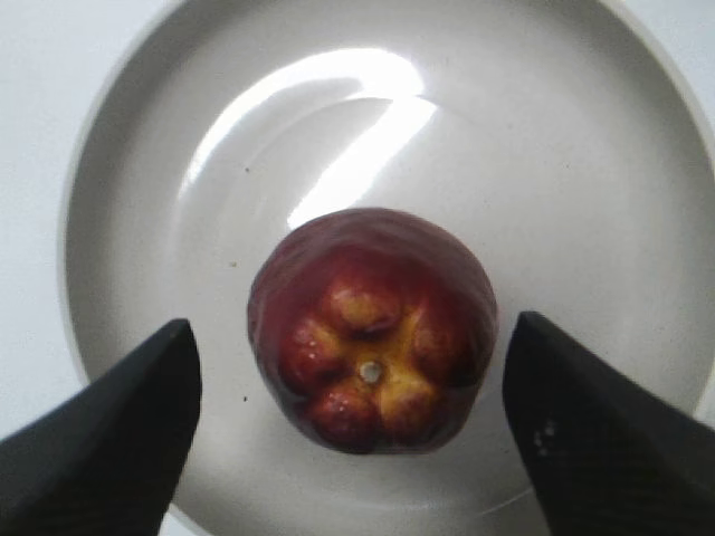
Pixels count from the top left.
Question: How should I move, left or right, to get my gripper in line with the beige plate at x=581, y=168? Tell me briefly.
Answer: It's right for the beige plate at x=581, y=168.

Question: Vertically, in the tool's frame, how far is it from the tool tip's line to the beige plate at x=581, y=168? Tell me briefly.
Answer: I'd say 26 millimetres up.

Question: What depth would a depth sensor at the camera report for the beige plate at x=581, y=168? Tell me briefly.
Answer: Roughly 167 millimetres.

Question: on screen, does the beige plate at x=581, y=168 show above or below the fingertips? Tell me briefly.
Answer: In the 2D image, the beige plate at x=581, y=168 is above the fingertips.

